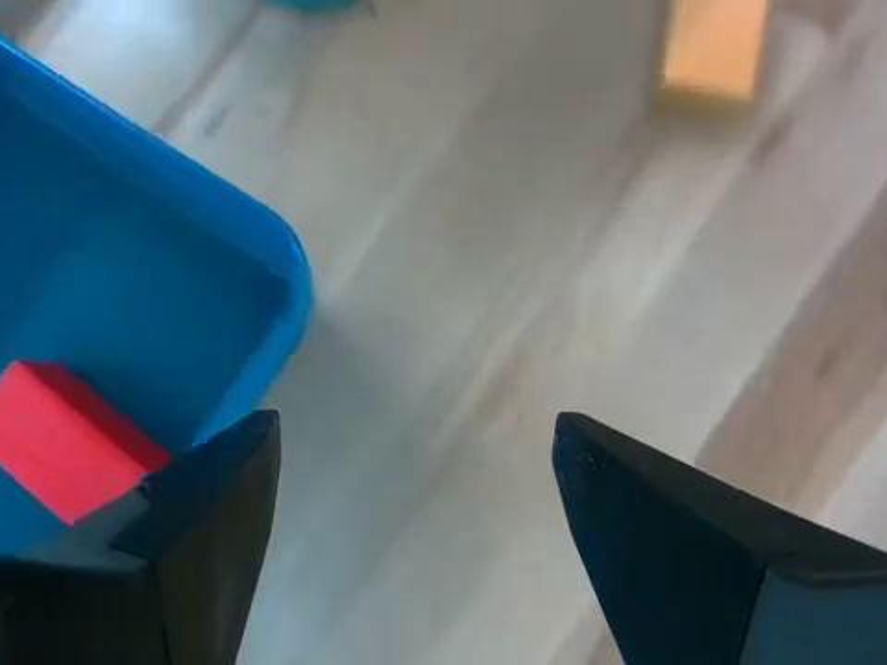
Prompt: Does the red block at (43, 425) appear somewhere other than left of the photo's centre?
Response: no

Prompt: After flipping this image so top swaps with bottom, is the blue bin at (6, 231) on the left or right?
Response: left

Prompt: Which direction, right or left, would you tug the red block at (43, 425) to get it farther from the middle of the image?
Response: left

